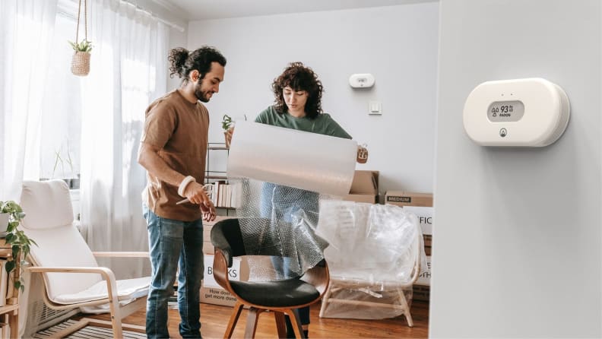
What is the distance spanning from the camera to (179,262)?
2.16 meters

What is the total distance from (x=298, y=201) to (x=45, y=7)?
1934 millimetres

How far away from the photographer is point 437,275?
0.51 meters

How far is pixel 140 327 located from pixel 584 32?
2.60 m

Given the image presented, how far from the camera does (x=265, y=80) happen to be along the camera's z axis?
3744 millimetres

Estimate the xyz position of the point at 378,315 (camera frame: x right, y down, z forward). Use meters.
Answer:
(0.51, 0.97, 2.76)

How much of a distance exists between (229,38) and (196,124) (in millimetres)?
2117

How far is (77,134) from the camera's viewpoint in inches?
117

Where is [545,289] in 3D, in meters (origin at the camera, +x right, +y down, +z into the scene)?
(0.27, 0.13, 0.46)

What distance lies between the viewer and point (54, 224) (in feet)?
7.80

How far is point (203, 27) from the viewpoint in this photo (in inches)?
155

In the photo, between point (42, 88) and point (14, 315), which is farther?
point (42, 88)

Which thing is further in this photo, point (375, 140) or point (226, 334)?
point (375, 140)

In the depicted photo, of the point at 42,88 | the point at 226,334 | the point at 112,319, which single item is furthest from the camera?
the point at 42,88

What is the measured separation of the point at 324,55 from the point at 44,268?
2.58m

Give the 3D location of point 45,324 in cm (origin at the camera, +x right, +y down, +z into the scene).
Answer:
(-150, 91, 246)

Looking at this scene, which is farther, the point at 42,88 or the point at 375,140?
the point at 375,140

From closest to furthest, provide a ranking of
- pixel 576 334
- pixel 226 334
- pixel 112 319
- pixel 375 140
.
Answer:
pixel 576 334 < pixel 226 334 < pixel 112 319 < pixel 375 140

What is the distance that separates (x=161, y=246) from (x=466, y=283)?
65.4 inches

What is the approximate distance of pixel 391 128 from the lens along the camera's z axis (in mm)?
3432

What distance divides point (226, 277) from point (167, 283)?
493 millimetres

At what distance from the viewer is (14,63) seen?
2219mm

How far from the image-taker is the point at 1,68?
2.16 m
